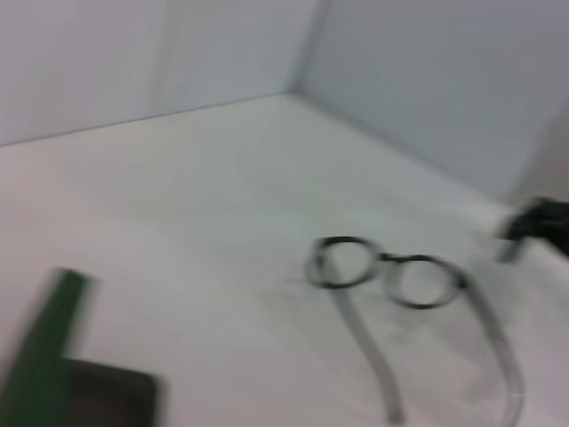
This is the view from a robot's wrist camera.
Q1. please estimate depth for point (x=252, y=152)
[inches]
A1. Around 25.1 in.

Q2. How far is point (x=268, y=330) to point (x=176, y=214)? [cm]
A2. Around 14.2 cm.

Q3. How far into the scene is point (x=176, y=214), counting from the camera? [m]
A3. Around 0.472 m.

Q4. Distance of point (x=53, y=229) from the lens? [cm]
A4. Around 39.9 cm.

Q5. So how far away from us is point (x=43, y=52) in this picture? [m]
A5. Around 0.428 m.

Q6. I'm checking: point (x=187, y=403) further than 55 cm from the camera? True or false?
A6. False.

